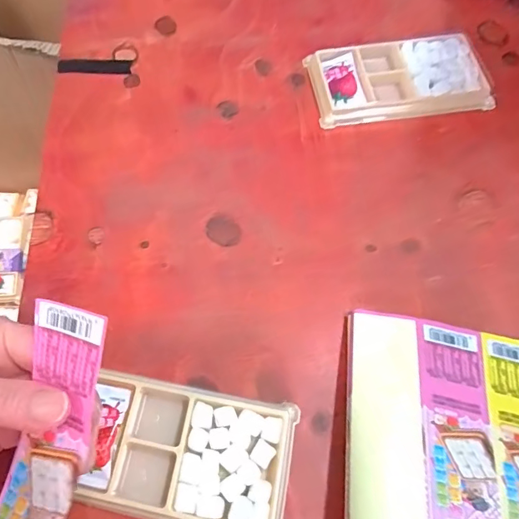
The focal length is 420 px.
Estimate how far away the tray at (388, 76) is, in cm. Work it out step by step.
Edge pixels: (312, 90), (484, 70)
Real size ~ 14.3 cm
Size in pixels = sqrt((484 - 312)**2 + (90 - 70)**2) = 173 px
Distance from the camera = focal length * real size / size in pixels = 420 * 14.3 / 173 = 34.7 cm
